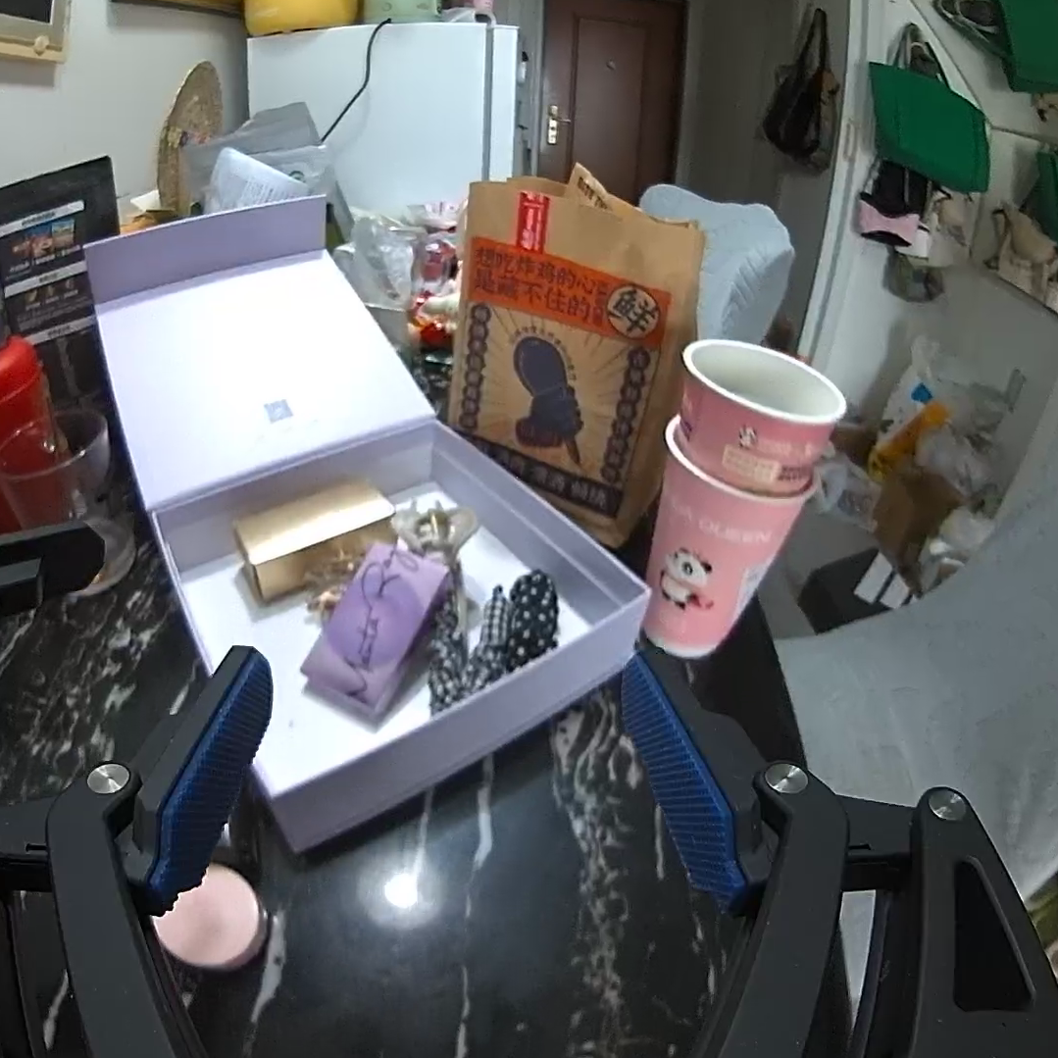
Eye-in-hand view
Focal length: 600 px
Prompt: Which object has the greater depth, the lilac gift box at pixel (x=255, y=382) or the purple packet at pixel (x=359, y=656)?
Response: The lilac gift box is farther.

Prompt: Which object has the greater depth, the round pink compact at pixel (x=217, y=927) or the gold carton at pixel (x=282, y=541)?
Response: The gold carton is farther.

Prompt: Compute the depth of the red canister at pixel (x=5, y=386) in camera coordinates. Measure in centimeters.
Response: Around 34.3 cm.

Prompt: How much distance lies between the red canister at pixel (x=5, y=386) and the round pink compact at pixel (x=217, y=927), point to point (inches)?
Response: About 14.6 in, straight-line.

